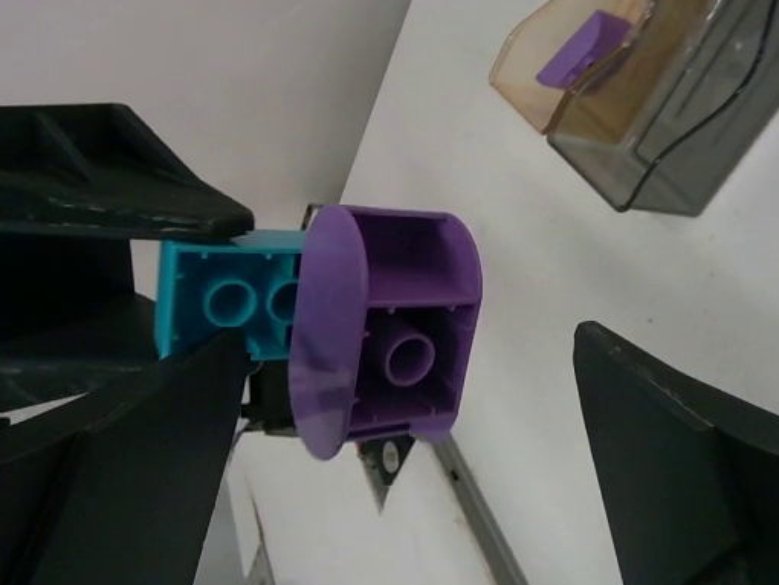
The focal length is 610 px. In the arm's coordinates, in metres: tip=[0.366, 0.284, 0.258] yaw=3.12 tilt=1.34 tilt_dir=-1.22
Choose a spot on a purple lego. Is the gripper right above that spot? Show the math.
Purple lego: at (390, 330)
Spot straight below the gripper: (409, 335)
Gap right in the picture ≈ 0.002 m
Gap up in the picture ≈ 0.001 m
Picture right, in the arm's axes = (cos(yaw), sin(yaw)) = (cos(3.12), sin(3.12)) = (-1.000, 0.022)
Picture up, in the arm's axes = (-sin(yaw), cos(yaw)) = (-0.022, -1.000)
Move = gap right × picture right + gap up × picture up = 0.002 × (-1.000, 0.022) + 0.001 × (-0.022, -1.000) = (-0.002, -0.001) m
Goal = tip + move = (0.366, 0.284) + (-0.002, -0.001) = (0.364, 0.283) m
Distance to move = √((-0.002)² + (-0.001)²) = 0.002 m
Lined up (within 0.02 m)? 0.002 < 0.02, so yes
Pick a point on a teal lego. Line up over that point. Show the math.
Teal lego: at (222, 304)
Spot straight below the gripper: (409, 335)
Gap right in the picture ≈ -0.026 m
Gap up in the picture ≈ 0.008 m
Picture right, in the arm's axes = (cos(yaw), sin(yaw)) = (cos(3.12), sin(3.12)) = (-1.000, 0.022)
Picture up, in the arm's axes = (-sin(yaw), cos(yaw)) = (-0.022, -1.000)
Move = gap right × picture right + gap up × picture up = -0.026 × (-1.000, 0.022) + 0.008 × (-0.022, -1.000) = (0.026, -0.009) m
Goal = tip + move = (0.366, 0.284) + (0.026, -0.009) = (0.392, 0.275) m
Distance to move = √(0.026² + (-0.009)²) = 0.028 m
Lined up to begin with (within 0.02 m)? 0.028 ≥ 0.02, so no
